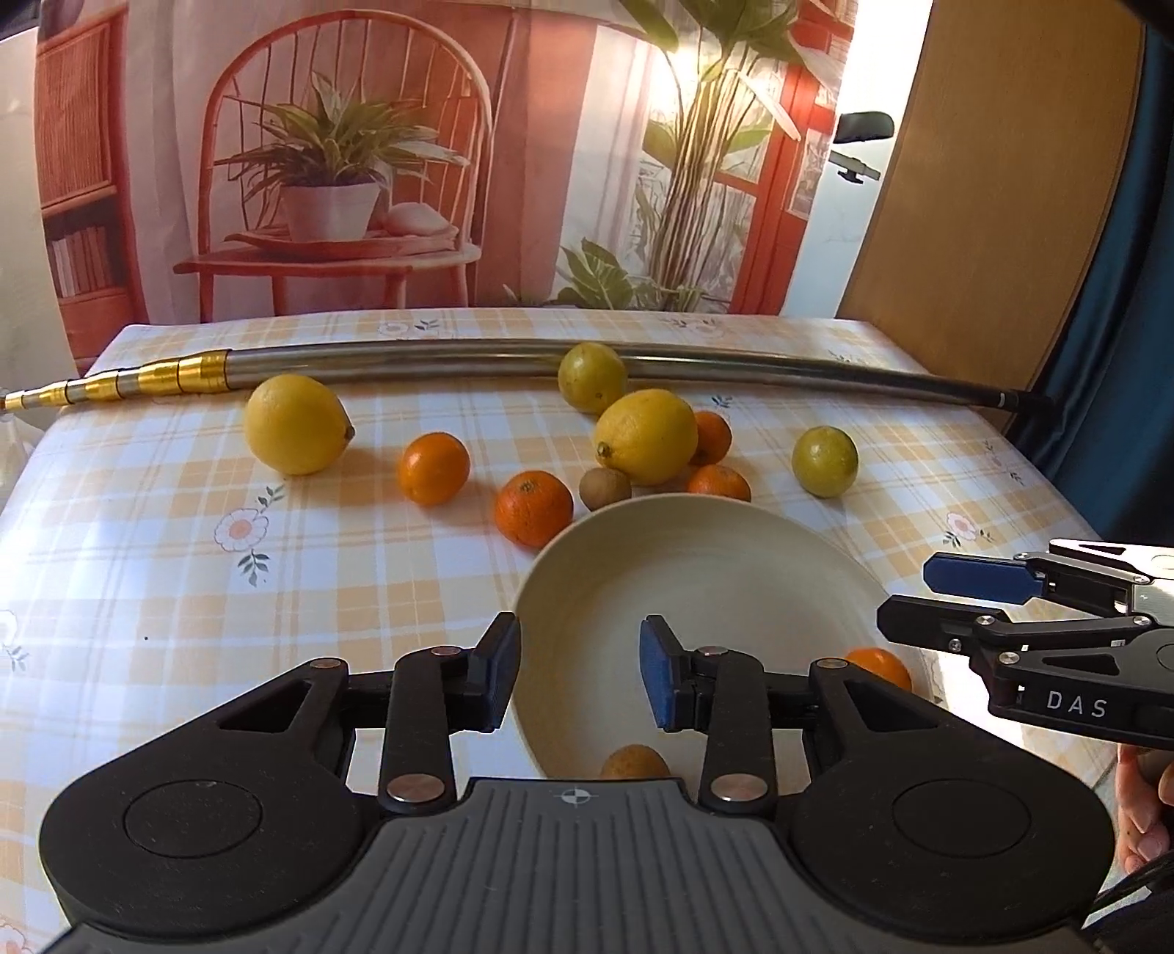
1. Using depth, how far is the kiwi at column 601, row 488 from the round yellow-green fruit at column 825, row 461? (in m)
0.152 m
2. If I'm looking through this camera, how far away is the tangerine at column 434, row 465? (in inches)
10.7 in
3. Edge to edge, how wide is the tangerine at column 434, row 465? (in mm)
36 mm
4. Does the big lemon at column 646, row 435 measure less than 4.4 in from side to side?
Yes
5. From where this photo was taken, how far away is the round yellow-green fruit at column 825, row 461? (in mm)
328 mm
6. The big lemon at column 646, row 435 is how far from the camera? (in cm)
29.3 cm
